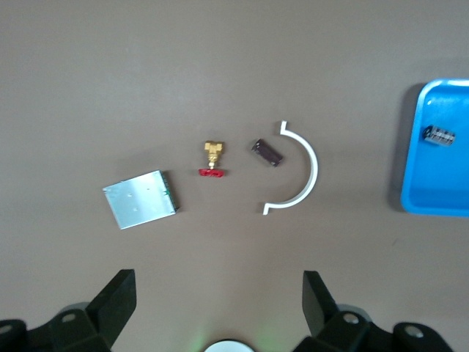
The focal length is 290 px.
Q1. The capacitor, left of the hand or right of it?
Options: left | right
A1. right

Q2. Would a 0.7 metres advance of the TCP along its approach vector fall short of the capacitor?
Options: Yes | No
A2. No

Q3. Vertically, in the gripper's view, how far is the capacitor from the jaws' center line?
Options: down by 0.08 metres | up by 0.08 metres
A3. up by 0.08 metres

